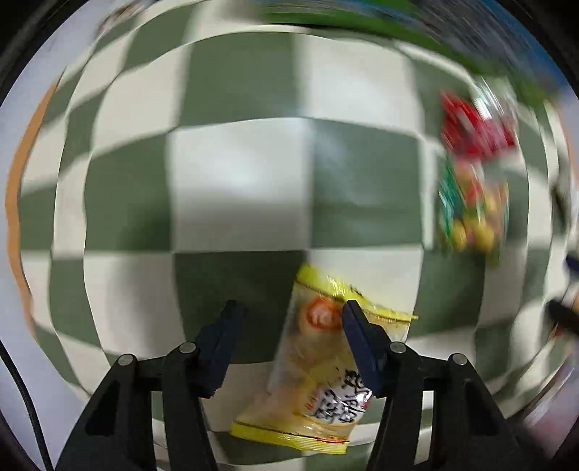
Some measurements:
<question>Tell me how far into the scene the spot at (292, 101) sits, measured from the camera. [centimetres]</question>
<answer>~10.4 cm</answer>
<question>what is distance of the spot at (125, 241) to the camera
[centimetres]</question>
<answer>~11.0 cm</answer>
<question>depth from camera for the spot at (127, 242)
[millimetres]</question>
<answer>~111 mm</answer>
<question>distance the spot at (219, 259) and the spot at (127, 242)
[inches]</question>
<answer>~2.5 in</answer>
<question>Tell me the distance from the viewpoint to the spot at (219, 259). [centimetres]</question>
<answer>~11.6 cm</answer>
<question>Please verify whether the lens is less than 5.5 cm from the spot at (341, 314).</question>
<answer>Nope</answer>
